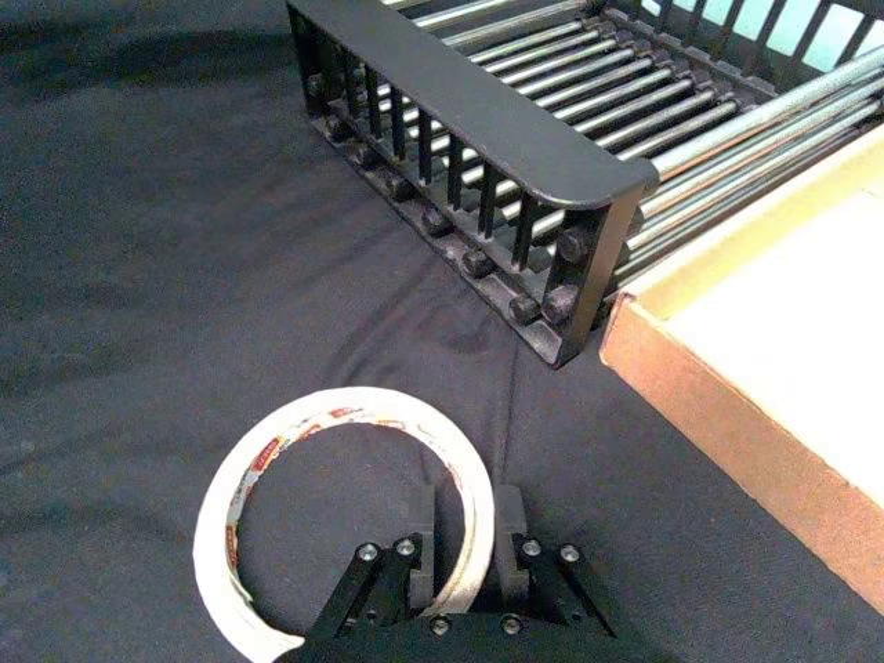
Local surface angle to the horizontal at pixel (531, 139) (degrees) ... 5
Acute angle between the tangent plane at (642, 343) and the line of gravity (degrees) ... 1
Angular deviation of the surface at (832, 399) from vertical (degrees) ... 89
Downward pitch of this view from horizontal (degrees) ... 52
